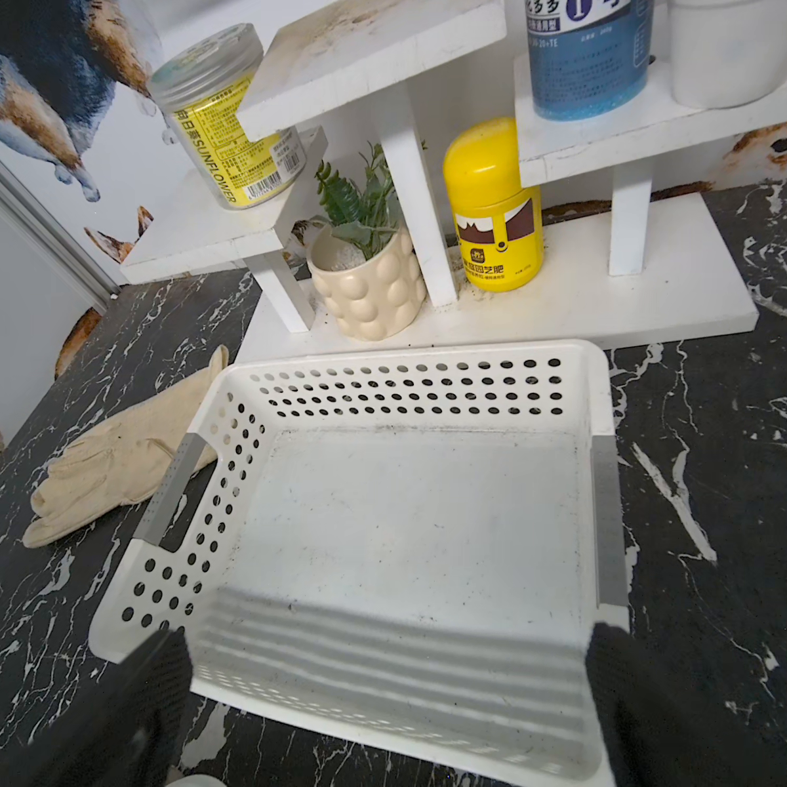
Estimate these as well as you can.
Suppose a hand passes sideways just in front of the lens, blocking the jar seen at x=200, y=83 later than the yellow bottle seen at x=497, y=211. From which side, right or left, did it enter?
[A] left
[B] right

B

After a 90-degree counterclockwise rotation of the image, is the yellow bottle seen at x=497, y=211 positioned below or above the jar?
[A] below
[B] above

B

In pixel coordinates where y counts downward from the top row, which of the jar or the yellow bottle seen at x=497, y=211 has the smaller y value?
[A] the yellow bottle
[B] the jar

B

